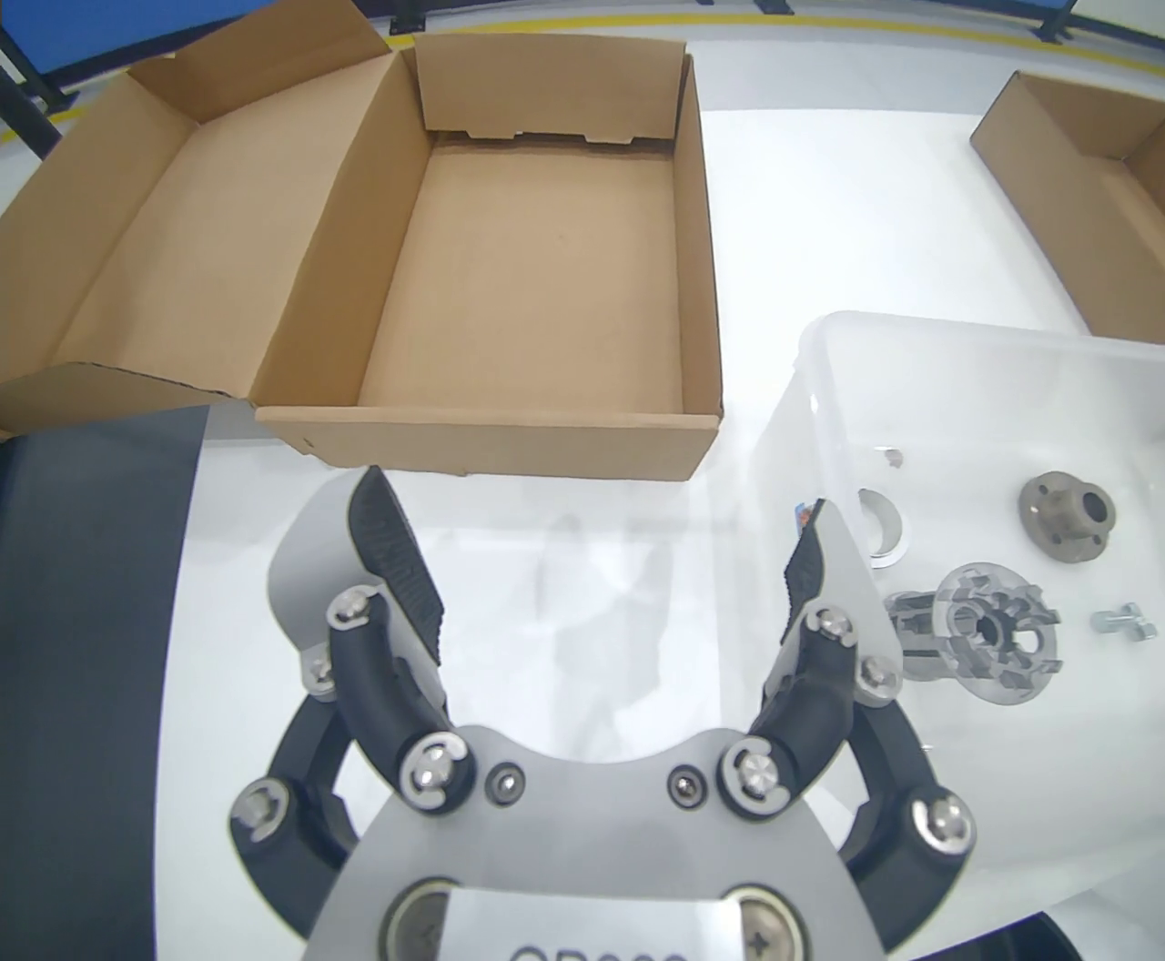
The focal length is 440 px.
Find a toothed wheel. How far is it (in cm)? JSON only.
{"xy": [986, 633], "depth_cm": 16.9}
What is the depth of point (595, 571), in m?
0.234
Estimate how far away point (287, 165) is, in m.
0.271
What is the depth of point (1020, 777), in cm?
19.5
